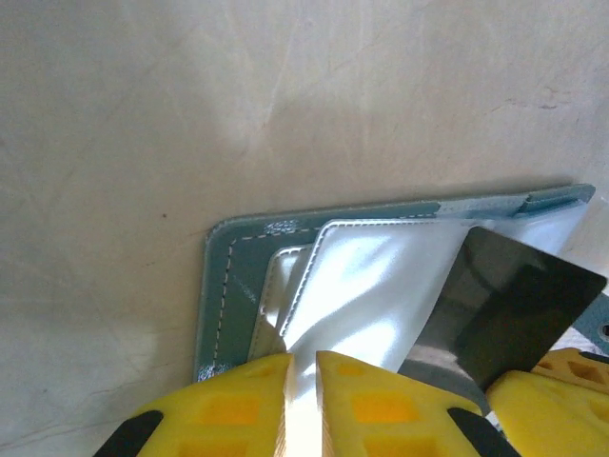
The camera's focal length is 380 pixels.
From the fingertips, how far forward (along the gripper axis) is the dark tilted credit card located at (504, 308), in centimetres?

approx. 2.7 cm

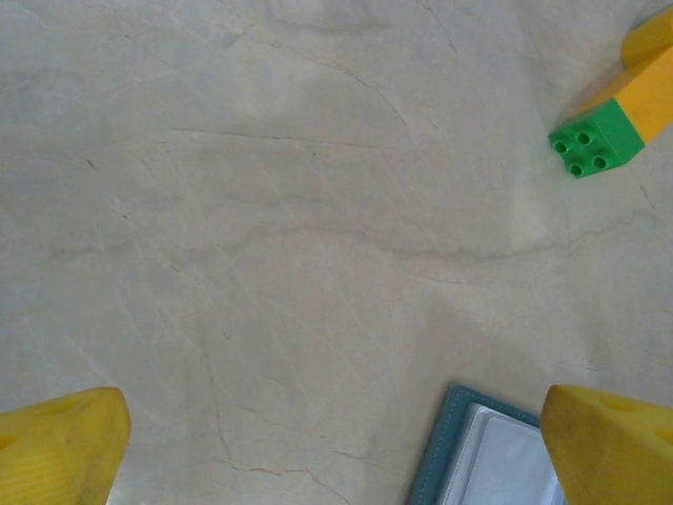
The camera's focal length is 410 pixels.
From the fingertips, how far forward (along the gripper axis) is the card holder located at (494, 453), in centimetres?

approx. 7.7 cm

